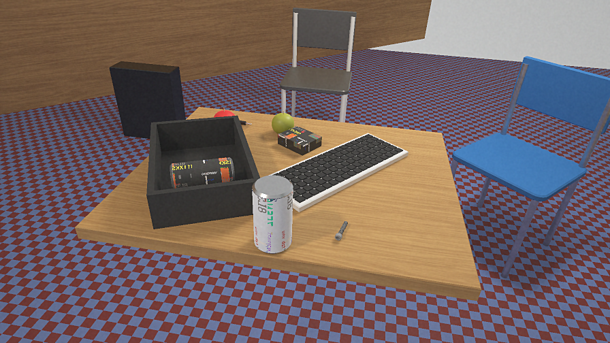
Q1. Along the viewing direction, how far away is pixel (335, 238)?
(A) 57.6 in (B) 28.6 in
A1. B

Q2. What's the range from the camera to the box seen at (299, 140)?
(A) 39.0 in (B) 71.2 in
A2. A

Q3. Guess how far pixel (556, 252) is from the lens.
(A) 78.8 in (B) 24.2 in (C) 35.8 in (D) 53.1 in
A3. A

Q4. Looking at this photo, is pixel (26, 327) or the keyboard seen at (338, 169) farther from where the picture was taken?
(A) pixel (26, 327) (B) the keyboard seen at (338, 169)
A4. A

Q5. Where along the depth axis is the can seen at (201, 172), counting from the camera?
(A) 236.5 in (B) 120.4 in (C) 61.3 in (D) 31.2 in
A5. D

